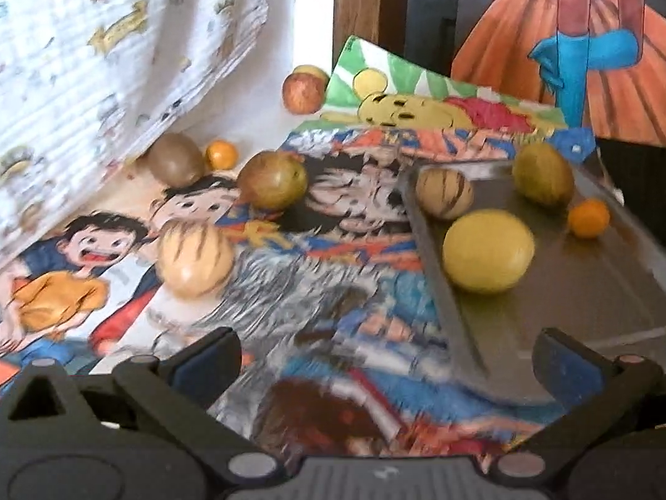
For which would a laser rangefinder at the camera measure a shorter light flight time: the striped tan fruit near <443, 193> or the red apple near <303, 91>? The striped tan fruit.
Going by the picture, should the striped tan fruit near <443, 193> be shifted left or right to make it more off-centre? Right.
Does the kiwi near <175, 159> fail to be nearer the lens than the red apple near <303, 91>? No.
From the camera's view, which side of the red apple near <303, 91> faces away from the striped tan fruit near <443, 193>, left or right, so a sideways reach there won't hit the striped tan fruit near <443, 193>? Left.
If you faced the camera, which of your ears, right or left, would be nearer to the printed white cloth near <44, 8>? Right.
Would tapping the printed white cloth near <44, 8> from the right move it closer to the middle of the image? No.
